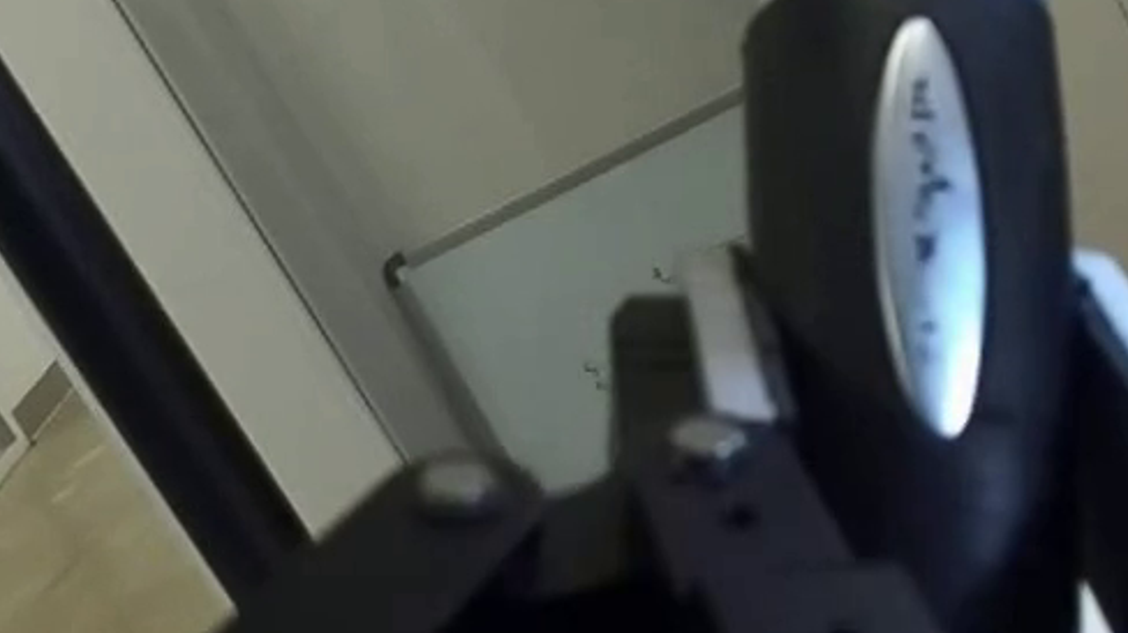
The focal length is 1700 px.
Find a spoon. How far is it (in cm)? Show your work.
Location: (914, 192)
Opposite edges: (750, 238), (1069, 226)
Size in pixels = √((1069 - 750)² + (238 - 226)²) = 319 px
Physical size ≈ 2.8 cm
Depth = focal length · physical size / size in pixels = 1700 · 2.8 / 319 = 14.9 cm
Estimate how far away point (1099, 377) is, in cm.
14.8
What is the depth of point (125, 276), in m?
0.452
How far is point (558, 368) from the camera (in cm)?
178.7
